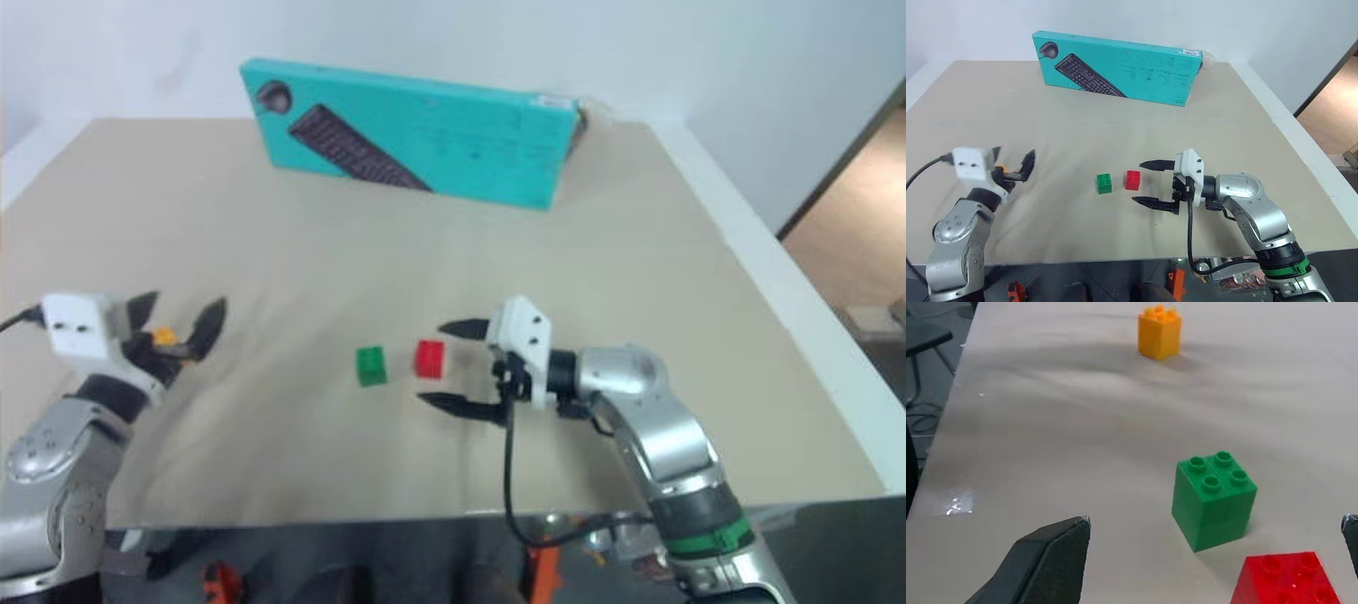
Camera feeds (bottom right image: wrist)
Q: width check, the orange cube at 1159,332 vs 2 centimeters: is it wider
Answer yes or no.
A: yes
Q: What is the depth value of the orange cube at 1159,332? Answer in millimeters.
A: The depth is 328 millimeters.
